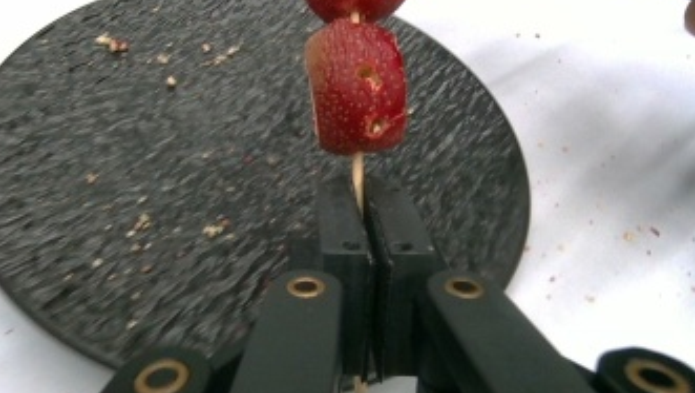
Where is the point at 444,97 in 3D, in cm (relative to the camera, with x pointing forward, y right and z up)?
(21.4, 4.4, 4.6)

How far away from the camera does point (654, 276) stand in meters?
0.198

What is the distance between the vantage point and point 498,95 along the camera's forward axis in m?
0.257

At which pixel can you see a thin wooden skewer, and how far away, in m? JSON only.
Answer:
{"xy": [355, 175], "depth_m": 0.100}

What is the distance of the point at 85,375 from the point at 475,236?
0.436 ft

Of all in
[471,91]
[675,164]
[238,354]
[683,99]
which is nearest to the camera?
[238,354]

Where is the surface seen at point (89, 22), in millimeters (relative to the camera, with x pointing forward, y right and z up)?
(189, -114, 77)

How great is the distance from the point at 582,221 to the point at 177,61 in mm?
194

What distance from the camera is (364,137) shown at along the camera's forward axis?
9.3 centimetres

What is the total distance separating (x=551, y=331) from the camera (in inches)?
6.72

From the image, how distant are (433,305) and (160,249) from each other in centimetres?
10.2

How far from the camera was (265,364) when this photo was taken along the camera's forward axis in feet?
0.183

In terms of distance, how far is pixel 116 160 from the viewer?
159mm

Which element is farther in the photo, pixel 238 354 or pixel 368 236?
pixel 368 236

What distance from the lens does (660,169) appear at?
0.246 meters

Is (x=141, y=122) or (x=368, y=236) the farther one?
(x=141, y=122)

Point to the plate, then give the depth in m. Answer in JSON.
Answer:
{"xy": [127, 148], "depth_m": 0.164}

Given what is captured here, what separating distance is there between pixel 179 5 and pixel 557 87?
215 millimetres

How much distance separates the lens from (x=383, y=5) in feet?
0.321
